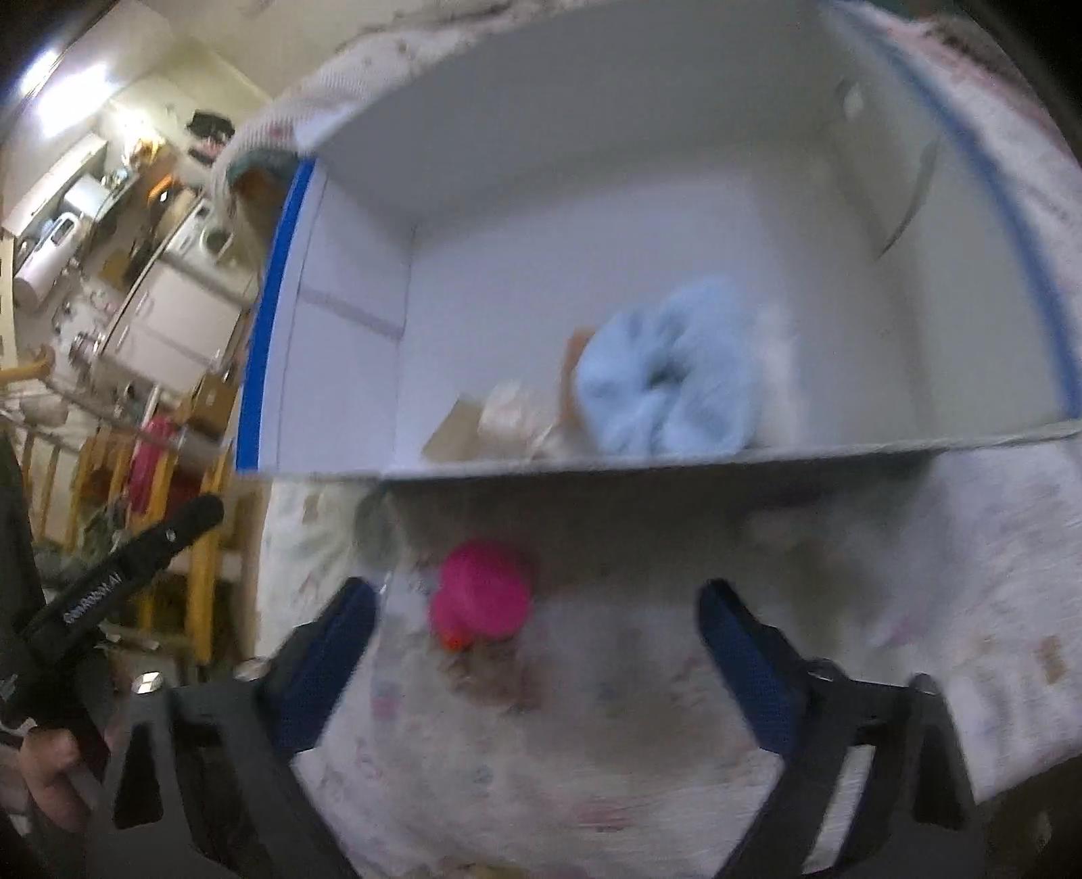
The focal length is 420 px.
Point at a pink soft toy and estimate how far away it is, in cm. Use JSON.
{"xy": [482, 594], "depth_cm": 17.1}
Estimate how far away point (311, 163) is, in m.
0.192
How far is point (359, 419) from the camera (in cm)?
25.1
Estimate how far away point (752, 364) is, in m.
0.141
